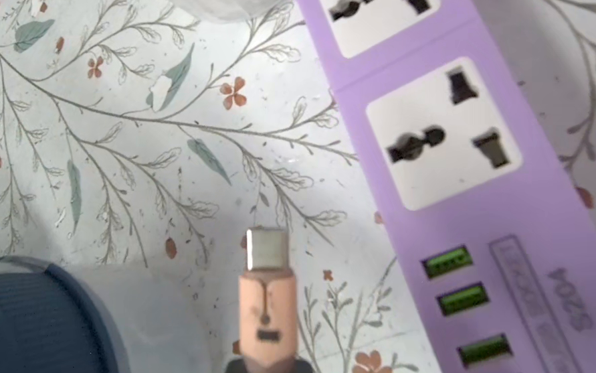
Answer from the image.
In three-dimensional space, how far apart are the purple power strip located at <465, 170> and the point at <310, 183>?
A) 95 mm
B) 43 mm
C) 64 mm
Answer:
C)
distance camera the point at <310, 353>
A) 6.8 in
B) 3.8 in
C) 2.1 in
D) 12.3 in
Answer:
A)
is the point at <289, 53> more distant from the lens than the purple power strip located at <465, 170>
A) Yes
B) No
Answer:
A)
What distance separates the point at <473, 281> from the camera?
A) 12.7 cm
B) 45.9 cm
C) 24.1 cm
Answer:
A)
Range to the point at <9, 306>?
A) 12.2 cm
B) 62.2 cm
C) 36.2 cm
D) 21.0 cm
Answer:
A)
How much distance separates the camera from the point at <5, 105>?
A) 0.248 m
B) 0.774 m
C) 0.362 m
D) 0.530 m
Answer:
A)
